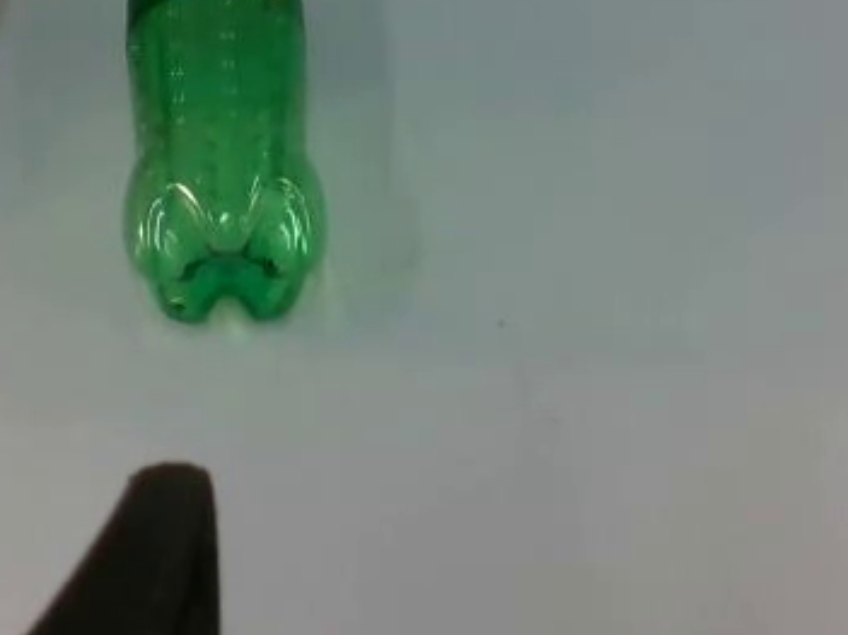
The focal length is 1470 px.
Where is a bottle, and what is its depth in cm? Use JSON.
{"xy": [225, 216], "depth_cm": 43.8}
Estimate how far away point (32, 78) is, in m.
0.54
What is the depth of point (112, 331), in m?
0.46
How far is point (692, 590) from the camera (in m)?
0.40
